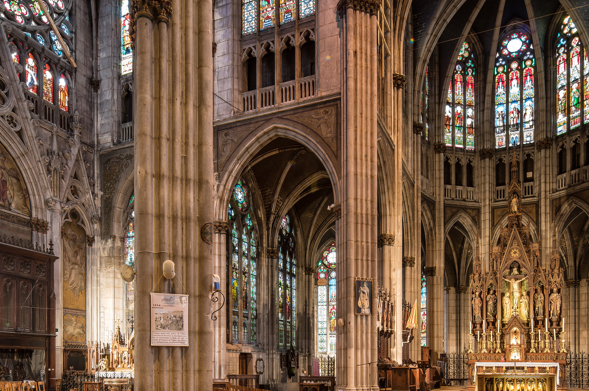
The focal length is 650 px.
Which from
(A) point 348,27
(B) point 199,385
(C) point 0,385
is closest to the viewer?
(B) point 199,385

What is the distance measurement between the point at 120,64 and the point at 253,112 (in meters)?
6.99

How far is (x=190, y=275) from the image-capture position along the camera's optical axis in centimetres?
1073

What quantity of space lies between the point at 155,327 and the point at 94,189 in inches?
649

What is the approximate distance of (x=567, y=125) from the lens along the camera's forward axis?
3193cm

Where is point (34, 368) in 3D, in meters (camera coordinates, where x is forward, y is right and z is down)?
(20.75, -8.34, 5.55)

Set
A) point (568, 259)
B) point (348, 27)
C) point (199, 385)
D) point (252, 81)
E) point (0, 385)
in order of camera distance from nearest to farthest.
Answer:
1. point (199, 385)
2. point (0, 385)
3. point (348, 27)
4. point (252, 81)
5. point (568, 259)

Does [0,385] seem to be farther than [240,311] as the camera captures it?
No

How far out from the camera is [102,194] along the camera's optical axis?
25701 millimetres

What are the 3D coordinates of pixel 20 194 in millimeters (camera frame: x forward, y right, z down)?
(21569, -9112, -38)

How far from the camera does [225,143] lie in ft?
78.7

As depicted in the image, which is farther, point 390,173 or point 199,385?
point 390,173

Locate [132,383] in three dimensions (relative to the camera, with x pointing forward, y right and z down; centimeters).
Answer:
(1843, -461, 533)

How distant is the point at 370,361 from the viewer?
1900 centimetres

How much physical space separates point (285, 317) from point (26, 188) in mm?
13998

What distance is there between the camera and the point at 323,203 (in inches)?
1297

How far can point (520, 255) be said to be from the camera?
78.5ft

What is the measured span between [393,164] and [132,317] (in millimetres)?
11905

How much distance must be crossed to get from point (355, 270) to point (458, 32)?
19.0 meters

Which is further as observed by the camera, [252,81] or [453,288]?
[453,288]

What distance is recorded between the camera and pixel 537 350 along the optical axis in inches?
920

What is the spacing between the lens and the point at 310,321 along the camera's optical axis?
110 feet

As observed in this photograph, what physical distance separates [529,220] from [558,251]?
2.26m
